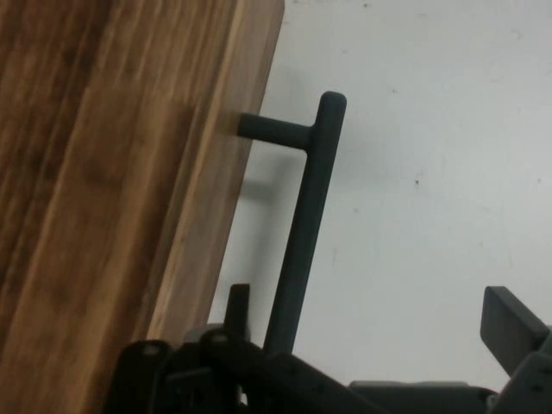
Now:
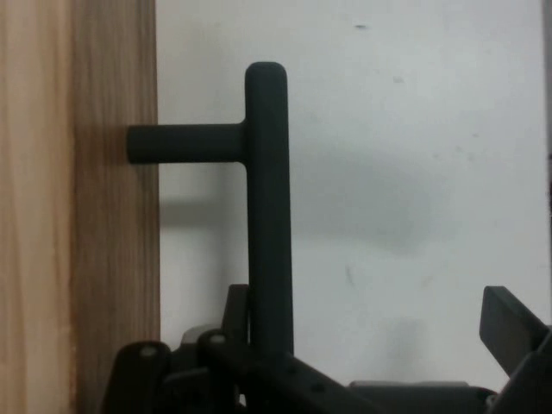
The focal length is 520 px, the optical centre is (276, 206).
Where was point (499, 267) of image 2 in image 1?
out of view
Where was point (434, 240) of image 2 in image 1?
out of view
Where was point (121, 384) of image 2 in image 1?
on the gripper
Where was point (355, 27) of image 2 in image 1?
out of view
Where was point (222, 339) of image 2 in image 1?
on the gripper
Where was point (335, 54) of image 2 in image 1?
out of view
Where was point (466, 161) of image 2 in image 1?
out of view
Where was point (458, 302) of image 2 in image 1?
out of view
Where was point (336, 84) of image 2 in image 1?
out of view
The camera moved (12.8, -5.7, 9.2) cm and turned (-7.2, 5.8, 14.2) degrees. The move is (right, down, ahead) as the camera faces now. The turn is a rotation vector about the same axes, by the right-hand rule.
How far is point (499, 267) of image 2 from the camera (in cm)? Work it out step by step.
Same point in image 1: out of view, so can't triangulate
Depth ≈ 25.7 cm
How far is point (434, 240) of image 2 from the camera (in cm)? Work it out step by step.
Same point in image 1: out of view, so can't triangulate
Depth ≈ 25.7 cm
